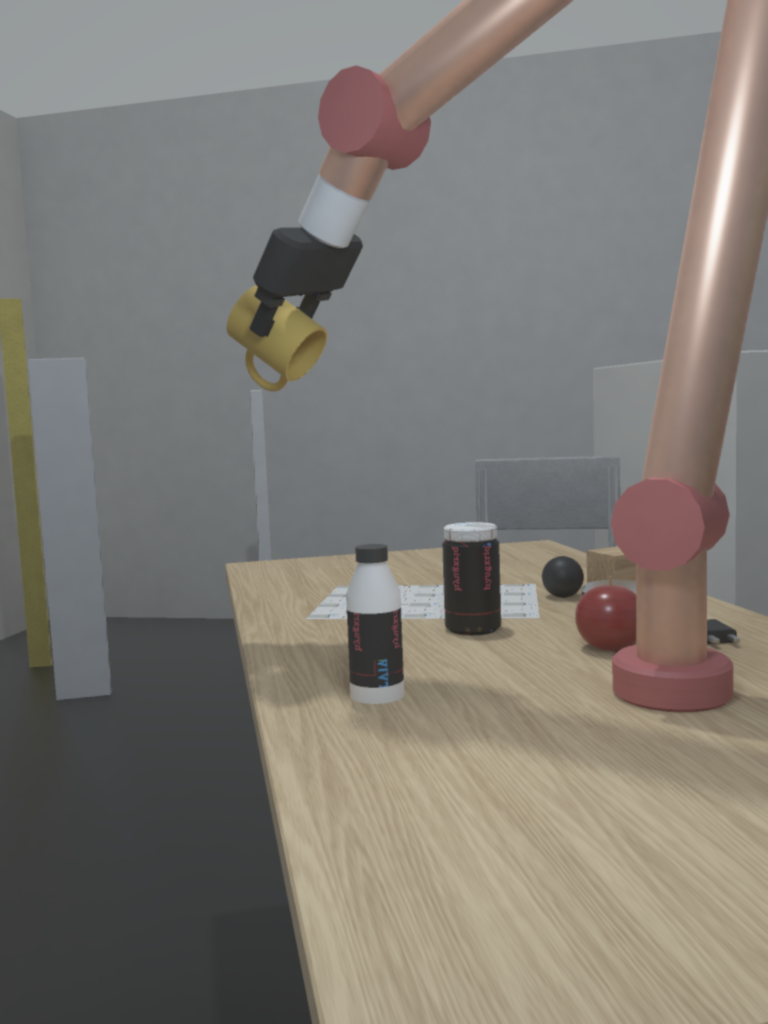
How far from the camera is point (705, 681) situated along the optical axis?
2.465 ft

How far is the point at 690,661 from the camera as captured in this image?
77.1 centimetres

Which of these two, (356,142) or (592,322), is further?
(592,322)

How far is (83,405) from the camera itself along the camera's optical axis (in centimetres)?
317.3

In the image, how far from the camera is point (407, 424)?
13.645ft

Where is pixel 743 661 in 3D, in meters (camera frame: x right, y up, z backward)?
(0.360, -0.150, -0.895)

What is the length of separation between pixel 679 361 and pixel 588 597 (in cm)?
29.9

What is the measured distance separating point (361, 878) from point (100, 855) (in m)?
1.812

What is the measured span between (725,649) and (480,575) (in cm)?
27.2

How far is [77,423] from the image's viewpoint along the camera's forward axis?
3175mm

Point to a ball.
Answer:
(562,576)

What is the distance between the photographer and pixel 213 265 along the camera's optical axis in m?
4.266

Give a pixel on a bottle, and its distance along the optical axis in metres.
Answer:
(374, 629), 0.803 metres

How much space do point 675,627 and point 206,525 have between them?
3.839m

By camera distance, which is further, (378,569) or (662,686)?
(378,569)

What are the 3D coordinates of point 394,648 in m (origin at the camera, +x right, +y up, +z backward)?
(0.010, -0.124, -0.812)

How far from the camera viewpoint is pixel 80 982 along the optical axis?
1.623 metres

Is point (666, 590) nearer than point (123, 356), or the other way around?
point (666, 590)

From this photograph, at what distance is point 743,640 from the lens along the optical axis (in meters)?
0.971
